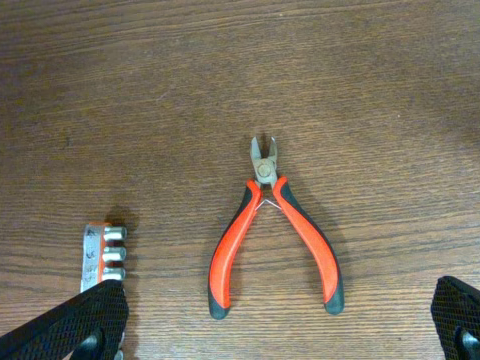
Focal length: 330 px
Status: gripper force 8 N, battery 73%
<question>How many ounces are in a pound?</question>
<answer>16 ounces</answer>
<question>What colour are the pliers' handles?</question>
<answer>The handles are red and black.</answer>
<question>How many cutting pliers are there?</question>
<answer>There is one pair of cutting pliers.</answer>
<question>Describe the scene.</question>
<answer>A pair of small cutting pliers lies open on a brown wooden surface. To the left is a narrow strip holding several small silver metal pieces, partly hidden by a black gripper finger. Another black finger shows at the right edge.</answer>
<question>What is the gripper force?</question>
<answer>8 N</answer>
<question>Sideways, where's the small orange bit holder at pixel (101, 257) compared to the fingertips, in inches? Round it.</question>
<answer>left: 4 in</answer>
